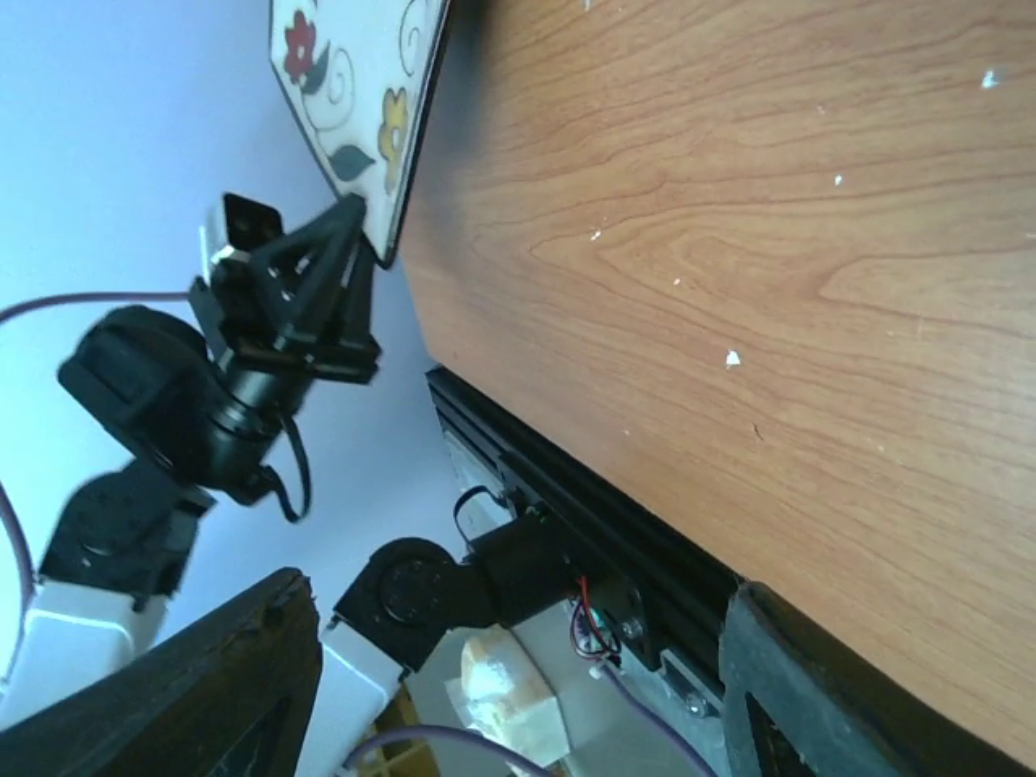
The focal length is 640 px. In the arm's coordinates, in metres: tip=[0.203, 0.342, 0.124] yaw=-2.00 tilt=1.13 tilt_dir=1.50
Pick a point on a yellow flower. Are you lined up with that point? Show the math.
Yellow flower: at (394, 106)
Where the gripper would land if lowered straight down: (1008, 363)
Gap right in the image: about -0.264 m
Gap up in the image: about -0.032 m, after correcting for the viewing angle (in raw pixels, the point is above the landing spot)
Image right, in the arm's axes = (cos(yaw), sin(yaw)) = (cos(-2.00), sin(-2.00)) = (-0.416, -0.909)
Image up, in the arm's axes = (-sin(yaw), cos(yaw)) = (0.909, -0.416)
Move = gap right * image right + gap up * image up = -0.264 * (-0.416, -0.909) + (-0.032) * (0.909, -0.416) = (0.081, 0.253) m
Target = tip + move = (0.203, 0.342) + (0.081, 0.253) = (0.284, 0.595) m
Length of the move = sqrt(0.081^2 + 0.253^2) = 0.266 m
Lined up (within 0.02 m)? 0.266 >= 0.02, so no
